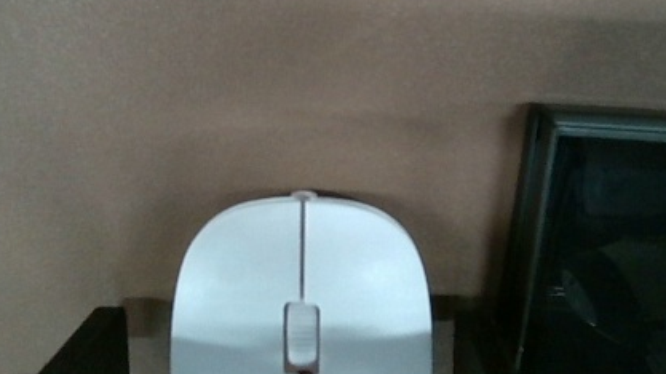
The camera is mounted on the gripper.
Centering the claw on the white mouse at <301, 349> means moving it 5 millimetres to the right and 18 millimetres up.
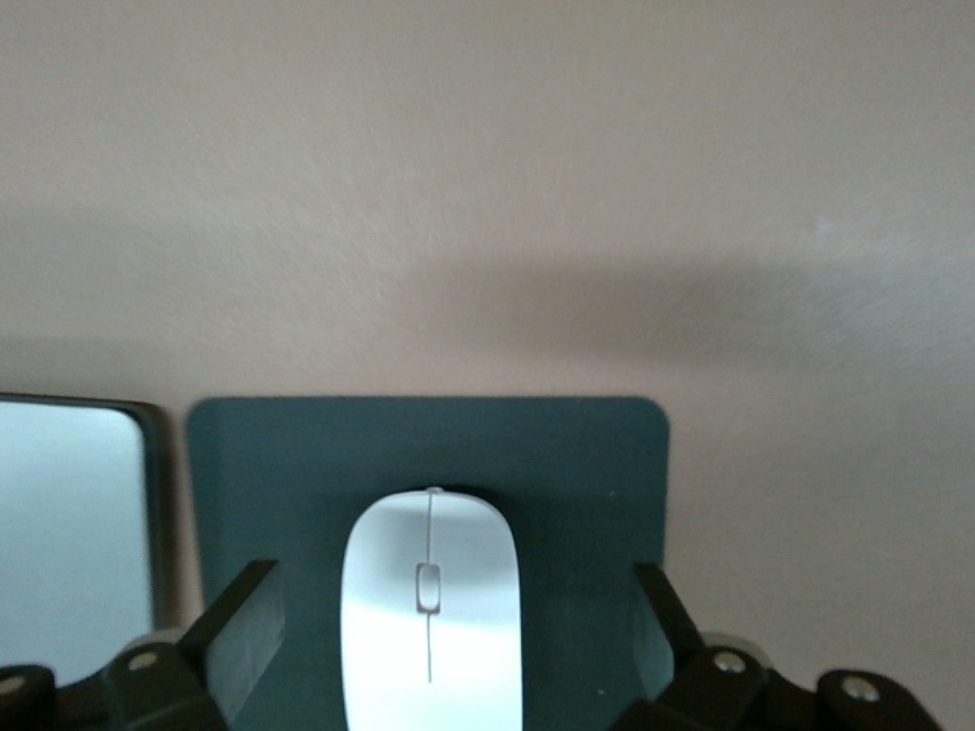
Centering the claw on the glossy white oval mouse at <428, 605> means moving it 10 millimetres to the left and 13 millimetres down.
